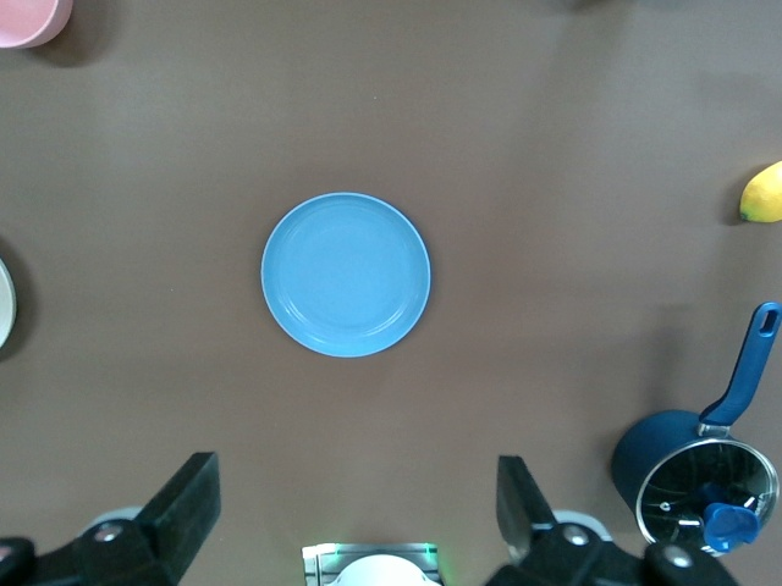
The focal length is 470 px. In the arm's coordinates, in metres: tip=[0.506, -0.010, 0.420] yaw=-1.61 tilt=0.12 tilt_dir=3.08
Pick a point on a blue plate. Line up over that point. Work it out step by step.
Blue plate: pixel (346, 272)
Going straight down, the gripper lands at: (382, 264)
Gap right in the image ~ -0.043 m
Gap up in the image ~ -0.010 m
Image right, in the arm's axes = (cos(yaw), sin(yaw)) = (cos(-1.61), sin(-1.61)) = (-0.039, -0.999)
Image up, in the arm's axes = (-sin(yaw), cos(yaw)) = (0.999, -0.039)
Move = gap right * image right + gap up * image up = -0.043 * (-0.039, -0.999) + (-0.010) * (0.999, -0.039) = (-0.008, 0.043) m
Target = tip + move = (0.506, -0.010) + (-0.008, 0.043) = (0.498, 0.033) m
Distance to move = sqrt((-0.008)**2 + 0.043**2) = 0.044 m
Already lined up (within 0.02 m)? 0.044 >= 0.02, so no
